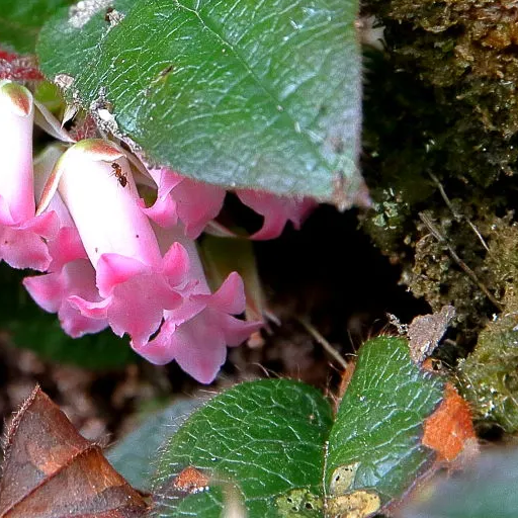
Estimate the physical length of the pink tubular flower at (115, 240) from the picture. Give it in centimeters.
=> 1.4 centimeters
how wide would u say the pink tubular flower at (115, 240) is
Give it in centimeters.
=> 0.7 centimeters
What depth would a depth sensor at the camera report for the pink tubular flower at (115, 240)? Give it in centimeters.
=> 8.7 centimeters
